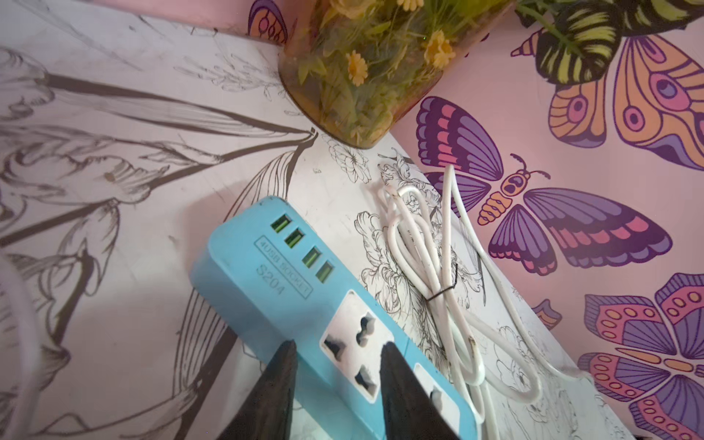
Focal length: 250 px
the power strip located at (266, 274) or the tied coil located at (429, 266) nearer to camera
power strip
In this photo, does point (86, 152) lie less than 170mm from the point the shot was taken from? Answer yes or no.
Yes.
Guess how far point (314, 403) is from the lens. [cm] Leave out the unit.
10.7
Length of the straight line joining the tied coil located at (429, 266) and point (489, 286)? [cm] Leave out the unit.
14.8
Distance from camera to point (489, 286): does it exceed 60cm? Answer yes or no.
No.
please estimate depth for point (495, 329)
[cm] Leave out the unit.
25.9
